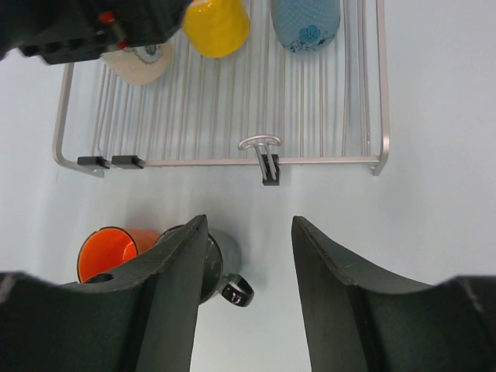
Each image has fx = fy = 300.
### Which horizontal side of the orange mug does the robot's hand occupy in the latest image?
right

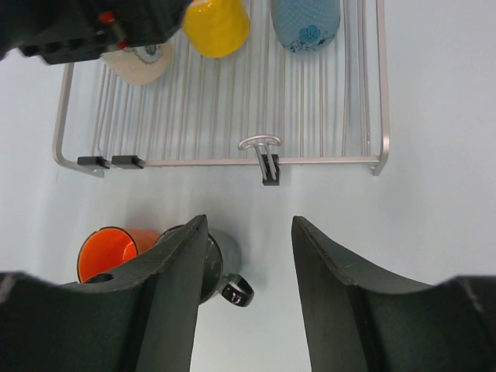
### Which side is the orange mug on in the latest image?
left

